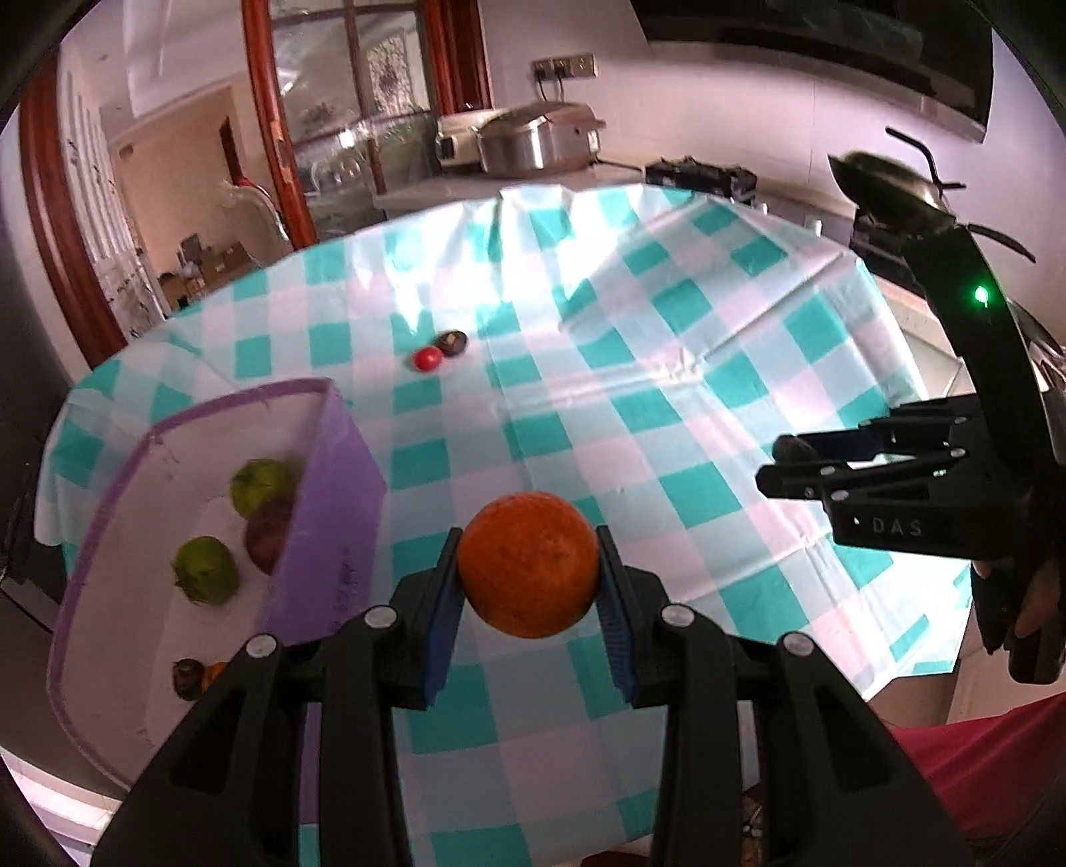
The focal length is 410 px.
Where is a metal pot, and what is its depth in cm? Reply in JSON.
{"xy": [534, 139], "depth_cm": 82.9}
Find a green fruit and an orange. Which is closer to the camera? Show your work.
Green fruit: at (205, 570), depth ≈ 24.5 cm
Orange: at (527, 552), depth ≈ 9.3 cm
Compare the depths: 9.3 < 24.5
Closer to the camera: orange
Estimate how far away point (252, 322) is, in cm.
44.2
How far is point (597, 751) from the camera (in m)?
0.191
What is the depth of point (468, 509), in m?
0.336
